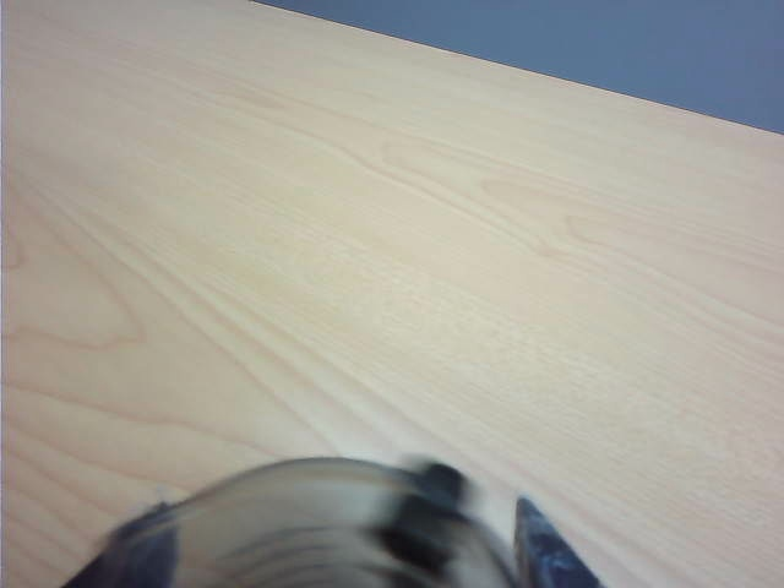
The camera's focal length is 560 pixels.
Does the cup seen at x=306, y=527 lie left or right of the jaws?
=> Left.
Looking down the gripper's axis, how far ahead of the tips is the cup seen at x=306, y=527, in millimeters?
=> 26 mm.
